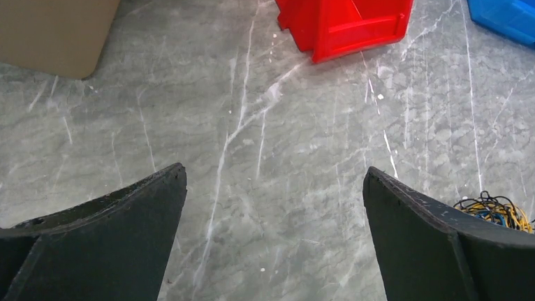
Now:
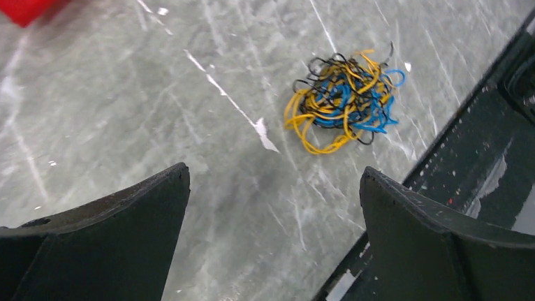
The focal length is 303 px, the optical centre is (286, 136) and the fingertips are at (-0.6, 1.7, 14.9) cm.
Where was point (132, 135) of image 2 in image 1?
[327, 167]
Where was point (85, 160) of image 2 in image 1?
[292, 165]
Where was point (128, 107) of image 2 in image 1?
[333, 146]
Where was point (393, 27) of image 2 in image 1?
[529, 200]
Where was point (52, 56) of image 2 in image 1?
[306, 86]
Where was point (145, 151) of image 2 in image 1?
[330, 184]
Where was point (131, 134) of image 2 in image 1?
[327, 166]
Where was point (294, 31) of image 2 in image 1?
[457, 160]
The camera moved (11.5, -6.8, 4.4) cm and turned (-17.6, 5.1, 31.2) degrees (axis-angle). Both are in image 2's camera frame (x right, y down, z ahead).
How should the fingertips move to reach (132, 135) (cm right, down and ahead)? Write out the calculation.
Same point in image 1: (327, 167)
Lens distortion: small
Without the rotation = (327, 167) rotated by (17.6, -5.1, -31.2) degrees = (287, 58)
Shift in x = 287 - 132 = 155 px
Pixels from centre = 287 - 286 = 1 px
Depth = (focal length · move right - pixels from centre · move ahead) / shift = (303 · 11.5 - 1 · 4.4) / 155 = (3484.5 - 4.4) / 155 = 3480.1 / 155 = 22.5 cm
Right of the camera ≈ -11.6 cm
Down from the camera ≈ -0.1 cm
Offset = (right, down, depth) - fingertips = (-11.6, -0.1, 22.5) - (-0.6, 1.7, 14.9) = (-11.0, -1.8, 7.6) cm
Is that point where the fingertips would close? no
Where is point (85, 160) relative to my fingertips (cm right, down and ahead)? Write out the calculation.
Same point in image 1: (292, 165)
Lens distortion: small
Without the rotation = (292, 165) rotated by (17.6, -5.1, -31.2) degrees = (255, 75)
Shift in x = 255 - 85 = 170 px
Pixels from centre = 255 - 286 = -31 px
Depth = (focal length · move right - pixels from centre · move ahead) / shift = (303 · 11.5 - (-31) · 4.4) / 170 = (3484.5 - (-136.4)) / 170 = 3620.9 / 170 = 21.3 cm
Right of the camera ≈ -14.4 cm
Down from the camera ≈ 1.7 cm
Offset = (right, down, depth) - fingertips = (-14.4, 1.7, 21.3) - (-0.6, 1.7, 14.9) = (-13.8, 0.0, 6.4) cm
Is that point where the fingertips would close? no
